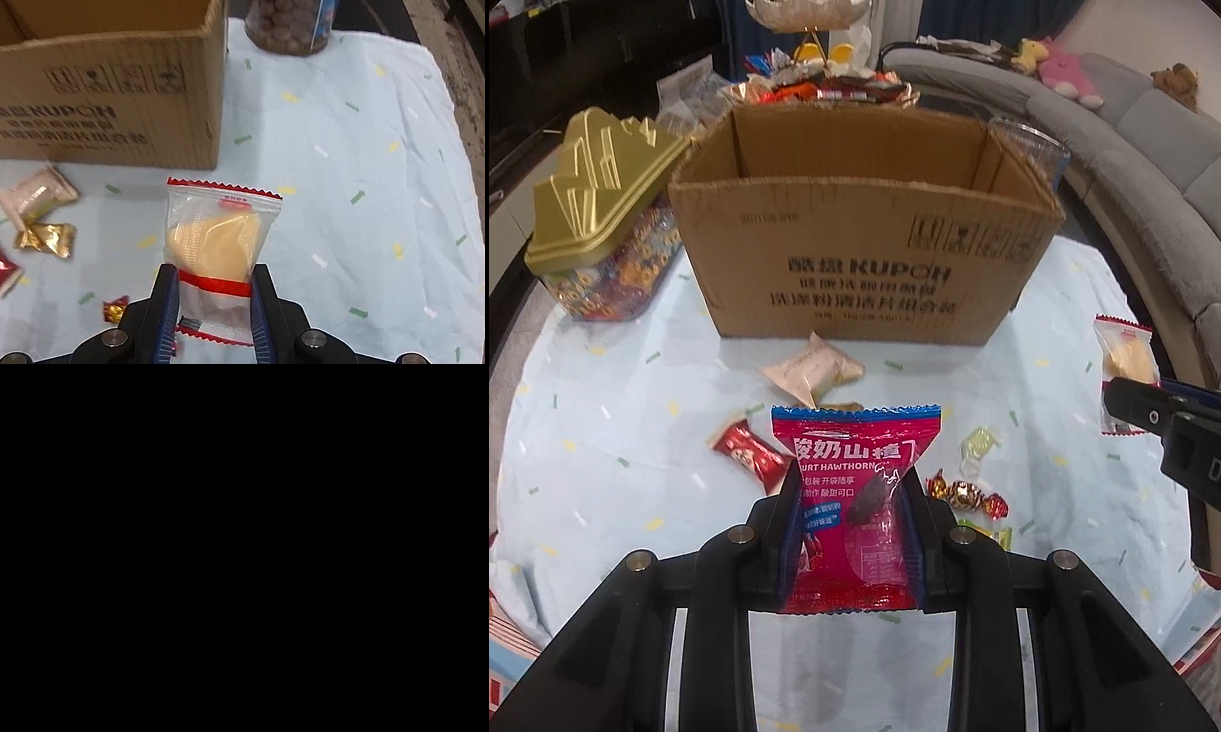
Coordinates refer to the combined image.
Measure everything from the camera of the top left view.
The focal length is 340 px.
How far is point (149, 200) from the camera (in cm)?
27.4
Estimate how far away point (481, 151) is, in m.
0.727
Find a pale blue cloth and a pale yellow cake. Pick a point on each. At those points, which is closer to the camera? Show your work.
Pale blue cloth: pixel (362, 146), depth ≈ 28.7 cm
Pale yellow cake: pixel (216, 238), depth ≈ 12.2 cm
Depths: 12.2 < 28.7
Closer to the camera: pale yellow cake
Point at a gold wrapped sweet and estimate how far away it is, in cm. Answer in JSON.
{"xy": [45, 238], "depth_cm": 25.4}
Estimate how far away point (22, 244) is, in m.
0.252
